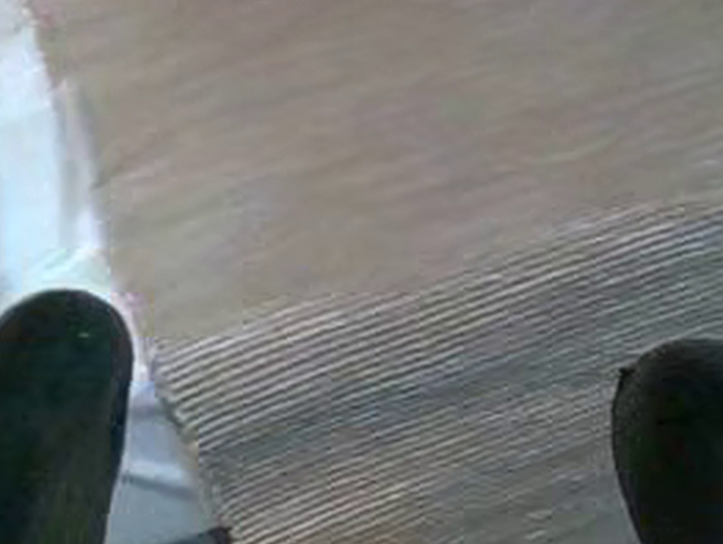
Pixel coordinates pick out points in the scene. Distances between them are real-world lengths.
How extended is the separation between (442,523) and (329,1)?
6.06 inches

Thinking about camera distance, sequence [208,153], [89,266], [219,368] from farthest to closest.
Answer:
[208,153], [89,266], [219,368]

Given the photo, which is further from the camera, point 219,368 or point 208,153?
point 208,153

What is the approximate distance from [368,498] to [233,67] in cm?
12.1

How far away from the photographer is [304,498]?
0.18 metres

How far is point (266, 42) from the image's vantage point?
27.3 centimetres

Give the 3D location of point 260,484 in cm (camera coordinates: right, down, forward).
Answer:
(-1.6, 3.3, 17.4)

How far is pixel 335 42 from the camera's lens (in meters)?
0.27

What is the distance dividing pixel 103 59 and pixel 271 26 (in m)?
0.04

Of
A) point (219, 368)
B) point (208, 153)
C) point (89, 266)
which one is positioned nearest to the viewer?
point (219, 368)

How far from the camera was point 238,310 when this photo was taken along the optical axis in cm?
17.1

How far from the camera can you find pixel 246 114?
237mm

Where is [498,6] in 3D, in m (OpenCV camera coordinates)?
(0.032, -0.063, 0.267)

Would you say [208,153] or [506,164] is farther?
[208,153]

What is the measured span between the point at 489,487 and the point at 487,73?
9.0 cm

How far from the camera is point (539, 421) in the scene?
0.610 feet

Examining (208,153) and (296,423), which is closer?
(296,423)

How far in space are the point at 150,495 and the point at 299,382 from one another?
0.096ft

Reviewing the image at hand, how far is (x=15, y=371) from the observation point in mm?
87

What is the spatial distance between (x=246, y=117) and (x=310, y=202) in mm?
45

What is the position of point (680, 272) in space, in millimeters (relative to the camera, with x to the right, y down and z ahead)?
(51, 0, 181)

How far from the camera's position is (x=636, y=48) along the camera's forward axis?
0.766ft

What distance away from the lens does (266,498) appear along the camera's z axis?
17.5 centimetres
